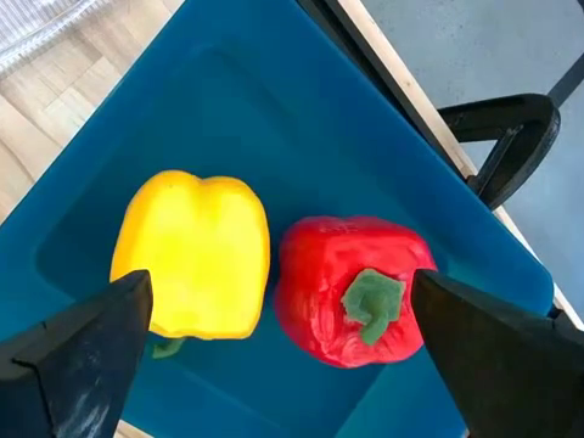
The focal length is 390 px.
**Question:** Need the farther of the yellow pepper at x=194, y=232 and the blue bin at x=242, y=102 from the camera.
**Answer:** the blue bin

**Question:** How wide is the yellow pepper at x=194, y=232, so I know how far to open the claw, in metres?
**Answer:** approximately 0.066 metres

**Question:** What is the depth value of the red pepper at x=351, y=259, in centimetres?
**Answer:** approximately 18.2 centimetres

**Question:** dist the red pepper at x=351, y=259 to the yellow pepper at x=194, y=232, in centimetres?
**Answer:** approximately 7.5 centimetres

